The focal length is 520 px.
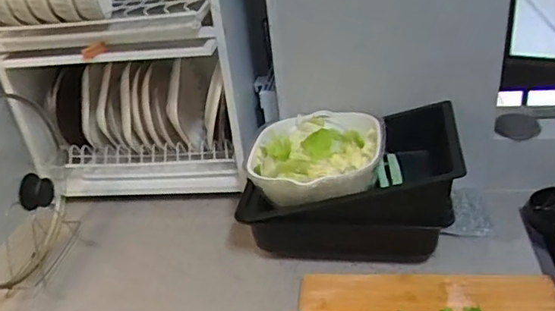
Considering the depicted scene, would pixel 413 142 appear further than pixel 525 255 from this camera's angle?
Yes

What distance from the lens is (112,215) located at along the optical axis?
3.562 feet

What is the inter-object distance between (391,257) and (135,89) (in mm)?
583

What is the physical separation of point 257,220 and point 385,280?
0.227 m

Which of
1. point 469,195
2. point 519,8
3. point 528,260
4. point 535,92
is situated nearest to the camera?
point 528,260

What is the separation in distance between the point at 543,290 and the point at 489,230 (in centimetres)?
17.0

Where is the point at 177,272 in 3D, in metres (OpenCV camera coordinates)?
(-0.184, 0.216, 0.964)

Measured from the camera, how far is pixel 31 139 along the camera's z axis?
1.022m

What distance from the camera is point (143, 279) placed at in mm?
957

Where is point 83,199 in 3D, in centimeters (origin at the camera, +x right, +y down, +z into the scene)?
(-40.3, 9.2, 108.6)

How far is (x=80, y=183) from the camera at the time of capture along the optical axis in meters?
1.089

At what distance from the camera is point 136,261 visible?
0.993 metres

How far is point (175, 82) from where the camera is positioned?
1.046 m

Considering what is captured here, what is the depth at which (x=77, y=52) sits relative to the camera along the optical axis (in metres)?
0.879

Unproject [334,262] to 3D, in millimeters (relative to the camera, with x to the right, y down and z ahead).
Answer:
(98, 183, 902)

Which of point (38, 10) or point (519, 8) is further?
point (519, 8)

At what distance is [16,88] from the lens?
983 millimetres

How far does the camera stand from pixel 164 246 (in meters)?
1.031

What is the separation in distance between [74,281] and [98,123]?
0.321m

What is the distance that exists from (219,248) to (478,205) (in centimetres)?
51.3

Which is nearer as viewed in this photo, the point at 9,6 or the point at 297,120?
the point at 9,6

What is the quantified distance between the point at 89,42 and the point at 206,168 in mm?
339

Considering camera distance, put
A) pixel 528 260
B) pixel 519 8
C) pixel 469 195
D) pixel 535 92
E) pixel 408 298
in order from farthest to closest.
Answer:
pixel 535 92, pixel 519 8, pixel 469 195, pixel 528 260, pixel 408 298
